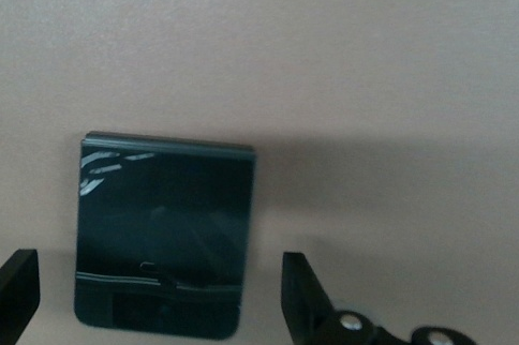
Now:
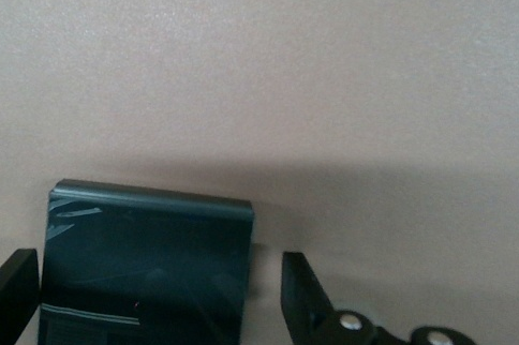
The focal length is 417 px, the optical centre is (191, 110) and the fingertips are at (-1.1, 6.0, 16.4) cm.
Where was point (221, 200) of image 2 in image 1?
[228, 146]
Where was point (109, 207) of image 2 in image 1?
[133, 152]
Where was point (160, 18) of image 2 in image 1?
out of view
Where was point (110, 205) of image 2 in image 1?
[134, 150]
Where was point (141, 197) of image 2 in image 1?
[160, 144]
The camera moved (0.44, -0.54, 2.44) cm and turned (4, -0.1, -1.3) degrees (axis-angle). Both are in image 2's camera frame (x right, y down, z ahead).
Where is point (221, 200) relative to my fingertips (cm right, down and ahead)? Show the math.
Match in image 1: (228, 146)
Lens distortion: small
With the camera's turn undone = (228, 146) rotated by (-4, 0.1, 1.3) degrees = (228, 176)
Disparity in y = 176 - 200 = -24 px
Pixels from centre = 176 - 110 = 66 px
Depth = (focal length · move down - pixels from centre · move ahead) / disparity = (417 · (-0.54) - 66 · 2.44) / (-24) = (-225.18 - 161.04) / (-24) = -386.22 / (-24) = 16.1 cm
Right of the camera = (x - centre x) · depth / focal length = (221 - 191) · 16.1 / 417 = 1.2 cm
Down from the camera = (y - centre y) · depth / focal length = (200 - 110) · 16.1 / 417 = 3.5 cm
From the fingertips = (right, down, depth) - fingertips = (1.2, 3.5, 16.1) - (-1.1, 6.0, 16.4) = (2.3, -2.5, -0.3) cm
Between the fingers? no
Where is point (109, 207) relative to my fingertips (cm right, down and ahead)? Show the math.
Match in image 1: (133, 152)
Lens distortion: small
With the camera's turn undone = (133, 152) rotated by (-4, 0.1, 1.3) degrees = (132, 180)
Disparity in y = 180 - 207 = -27 px
Pixels from centre = 180 - 110 = 70 px
Depth = (focal length · move down - pixels from centre · move ahead) / disparity = (417 · (-0.54) - 70 · 2.44) / (-27) = (-225.18 - 170.8) / (-27) = -395.98 / (-27) = 14.7 cm
Right of the camera = (x - centre x) · depth / focal length = (109 - 191) · 14.7 / 417 = -2.9 cm
Down from the camera = (y - centre y) · depth / focal length = (207 - 110) · 14.7 / 417 = 3.4 cm
From the fingertips = (right, down, depth) - fingertips = (-2.9, 3.4, 14.7) - (-1.1, 6.0, 16.4) = (-1.8, -2.6, -1.7) cm
Between the fingers? no
